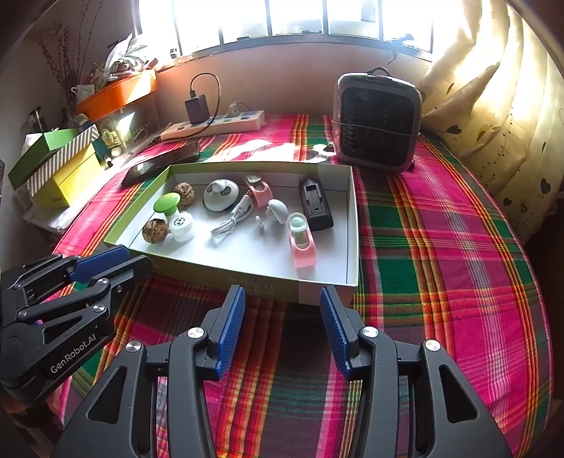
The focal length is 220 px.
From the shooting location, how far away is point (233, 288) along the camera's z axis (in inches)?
4.39

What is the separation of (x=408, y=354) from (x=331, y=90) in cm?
56.8

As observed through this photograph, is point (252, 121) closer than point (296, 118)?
Yes

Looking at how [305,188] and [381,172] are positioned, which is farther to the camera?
[381,172]

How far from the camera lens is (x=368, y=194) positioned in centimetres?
24.3

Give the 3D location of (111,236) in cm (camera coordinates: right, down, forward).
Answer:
(-18.1, 0.0, 18.2)

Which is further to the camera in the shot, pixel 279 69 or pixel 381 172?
pixel 279 69

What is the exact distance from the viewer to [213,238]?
8.33 inches

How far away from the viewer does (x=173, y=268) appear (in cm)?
16.4

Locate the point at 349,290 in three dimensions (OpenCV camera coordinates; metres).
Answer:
(0.044, 0.034, 0.129)

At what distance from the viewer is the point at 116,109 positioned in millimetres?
372

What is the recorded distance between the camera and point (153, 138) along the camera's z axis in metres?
0.485

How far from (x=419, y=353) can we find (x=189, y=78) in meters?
0.731

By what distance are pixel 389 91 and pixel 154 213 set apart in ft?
1.089

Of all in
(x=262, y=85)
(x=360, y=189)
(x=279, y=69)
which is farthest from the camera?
(x=262, y=85)

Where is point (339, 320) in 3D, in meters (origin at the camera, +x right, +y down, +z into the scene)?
(0.025, 0.036, 0.085)

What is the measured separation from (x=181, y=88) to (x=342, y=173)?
0.593 meters

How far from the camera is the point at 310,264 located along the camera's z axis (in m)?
0.170

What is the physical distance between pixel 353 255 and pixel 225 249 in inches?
4.53

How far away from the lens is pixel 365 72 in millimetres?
386

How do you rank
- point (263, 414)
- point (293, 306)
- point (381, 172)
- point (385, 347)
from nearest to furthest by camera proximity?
point (385, 347)
point (263, 414)
point (293, 306)
point (381, 172)

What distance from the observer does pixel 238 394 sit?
4.57 inches

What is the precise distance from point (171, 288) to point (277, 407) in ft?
0.442
